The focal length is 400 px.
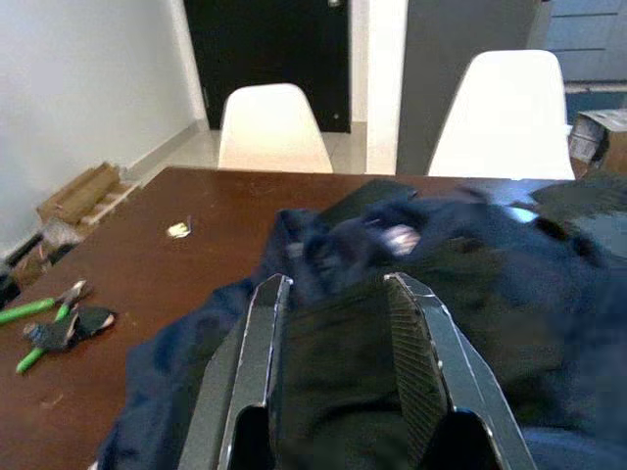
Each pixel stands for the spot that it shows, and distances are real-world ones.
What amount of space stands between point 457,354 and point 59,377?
478 mm

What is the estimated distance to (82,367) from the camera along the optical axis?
0.43 m

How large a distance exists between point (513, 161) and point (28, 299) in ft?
3.53

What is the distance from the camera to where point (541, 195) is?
2.012 feet

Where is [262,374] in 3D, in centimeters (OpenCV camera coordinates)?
(-1.0, 2.6, 7.4)

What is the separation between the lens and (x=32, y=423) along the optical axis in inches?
15.17

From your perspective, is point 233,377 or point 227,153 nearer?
point 233,377

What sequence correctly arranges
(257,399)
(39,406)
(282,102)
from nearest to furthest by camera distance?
1. (257,399)
2. (39,406)
3. (282,102)

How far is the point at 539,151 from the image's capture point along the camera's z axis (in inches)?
40.82

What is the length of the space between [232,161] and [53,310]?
53.2cm

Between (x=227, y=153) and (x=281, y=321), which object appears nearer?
(x=281, y=321)

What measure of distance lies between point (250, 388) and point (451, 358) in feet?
0.13

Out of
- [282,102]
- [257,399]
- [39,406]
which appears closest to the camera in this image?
[257,399]

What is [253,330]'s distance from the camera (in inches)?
3.31

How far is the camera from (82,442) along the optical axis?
0.37m

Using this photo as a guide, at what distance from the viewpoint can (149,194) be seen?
2.604 ft

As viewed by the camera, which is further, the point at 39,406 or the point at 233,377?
the point at 39,406

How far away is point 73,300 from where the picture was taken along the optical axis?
52.2 cm

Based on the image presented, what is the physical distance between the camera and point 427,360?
0.259ft

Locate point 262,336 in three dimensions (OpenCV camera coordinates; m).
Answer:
(-0.011, 0.021, 0.082)

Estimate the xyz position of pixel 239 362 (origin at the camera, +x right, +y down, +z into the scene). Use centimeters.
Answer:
(-1.5, 2.5, 7.7)

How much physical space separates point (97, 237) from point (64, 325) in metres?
0.23

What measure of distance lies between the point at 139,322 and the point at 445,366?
1.578 feet
